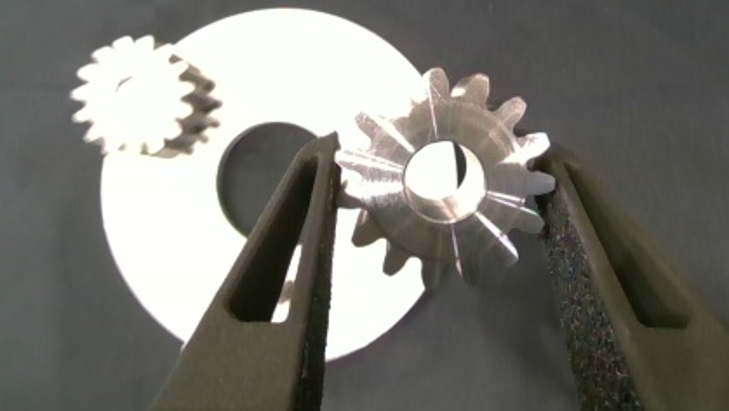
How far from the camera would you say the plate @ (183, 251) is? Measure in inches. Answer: About 8.8 inches from the camera.
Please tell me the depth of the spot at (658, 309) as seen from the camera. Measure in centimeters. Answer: Around 8.3 centimeters.
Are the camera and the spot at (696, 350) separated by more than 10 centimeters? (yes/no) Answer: No
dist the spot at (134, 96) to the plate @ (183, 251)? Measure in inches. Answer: Best guess: 2.5 inches.
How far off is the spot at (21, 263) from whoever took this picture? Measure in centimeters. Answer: Depth: 24.1 centimeters.
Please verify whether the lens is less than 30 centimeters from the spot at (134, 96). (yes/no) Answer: Yes
